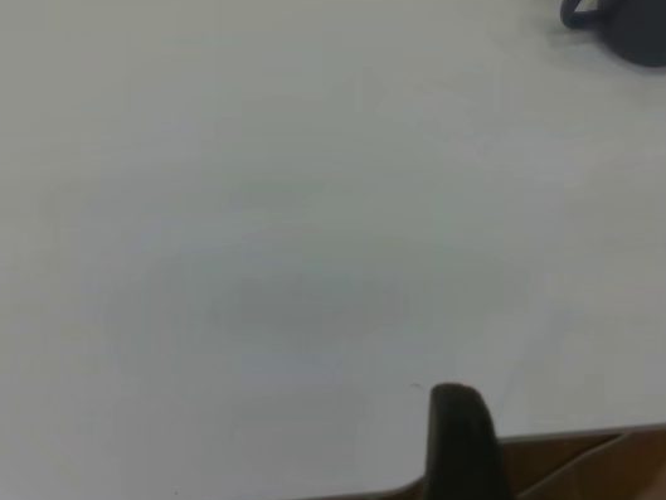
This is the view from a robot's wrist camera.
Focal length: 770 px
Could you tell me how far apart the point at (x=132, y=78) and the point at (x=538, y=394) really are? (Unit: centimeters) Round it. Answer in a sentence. The direct distance between the point at (x=132, y=78) and the point at (x=538, y=394) works out to 36 cm.
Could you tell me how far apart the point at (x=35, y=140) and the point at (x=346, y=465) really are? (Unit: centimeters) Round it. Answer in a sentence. The direct distance between the point at (x=35, y=140) and the point at (x=346, y=465) works out to 31 cm.
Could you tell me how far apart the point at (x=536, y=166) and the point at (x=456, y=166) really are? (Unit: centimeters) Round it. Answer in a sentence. The direct distance between the point at (x=536, y=166) and the point at (x=456, y=166) works out to 6 cm.
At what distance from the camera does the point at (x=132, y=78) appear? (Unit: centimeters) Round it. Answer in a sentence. The estimated depth of the point at (x=132, y=78) from the camera is 57 cm.
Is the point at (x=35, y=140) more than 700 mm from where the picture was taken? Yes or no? no
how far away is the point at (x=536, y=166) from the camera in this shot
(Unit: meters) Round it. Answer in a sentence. The point at (x=536, y=166) is at a depth of 0.54 m.
